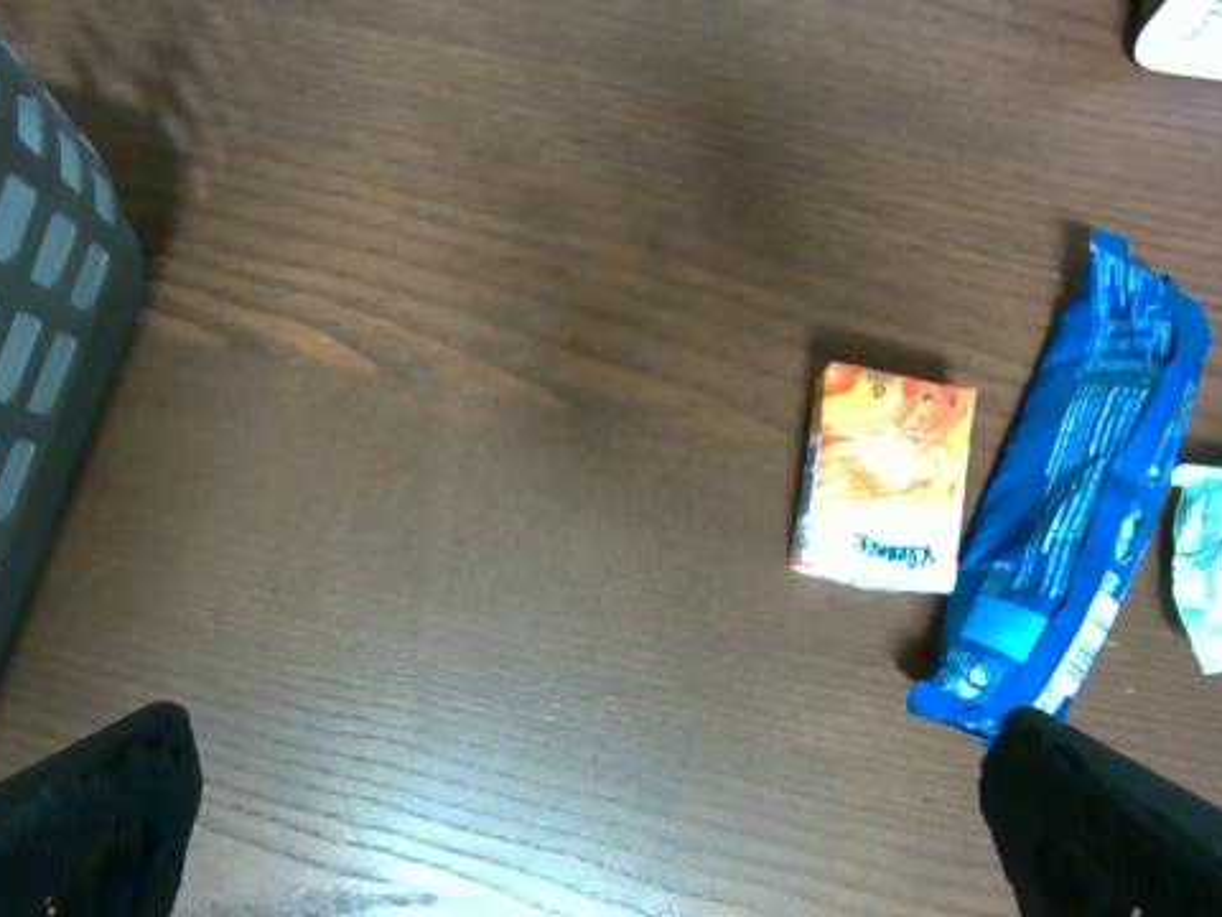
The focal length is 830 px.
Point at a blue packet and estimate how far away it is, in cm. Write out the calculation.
Position in the image: (1075, 495)
Opposite edges: (975, 733), (1167, 278)
Apparent size = √((1167 - 975)² + (733 - 278)²) = 494 px
Physical size ≈ 17.9 cm
Distance = focal length · physical size / apparent size = 830 · 17.9 / 494 = 30.1 cm
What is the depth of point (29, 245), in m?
0.239
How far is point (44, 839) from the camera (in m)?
0.073
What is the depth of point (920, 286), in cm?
33.0
